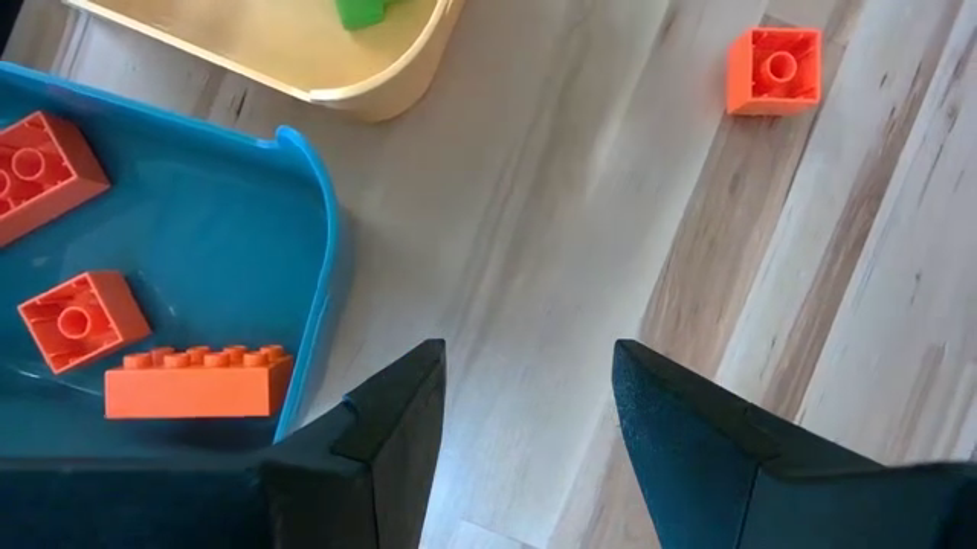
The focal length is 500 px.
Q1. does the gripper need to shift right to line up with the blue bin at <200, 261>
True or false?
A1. false

